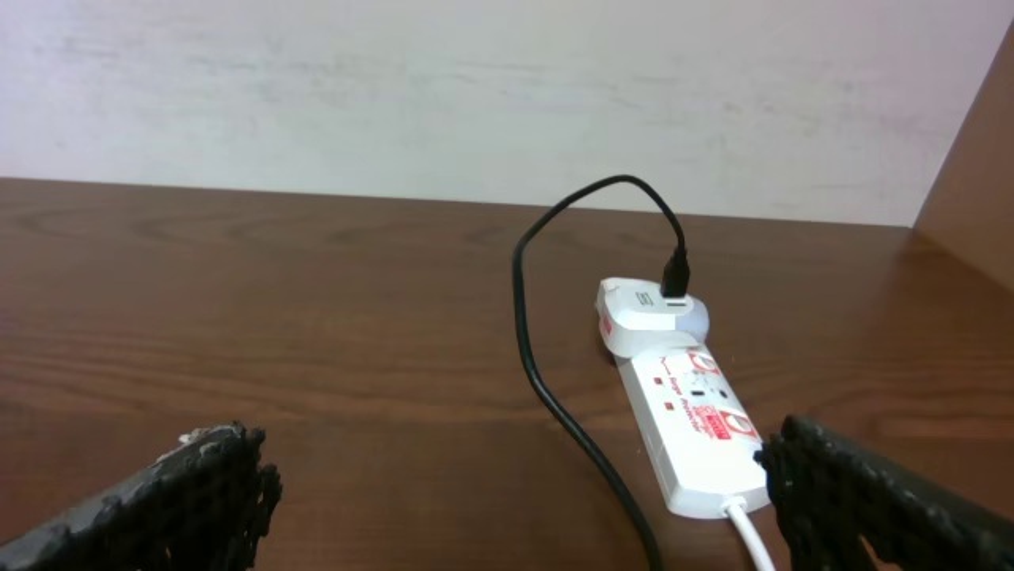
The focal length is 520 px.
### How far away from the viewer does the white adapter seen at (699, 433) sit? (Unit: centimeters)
about 29.3 cm

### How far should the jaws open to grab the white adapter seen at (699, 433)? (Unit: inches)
about 2.5 in

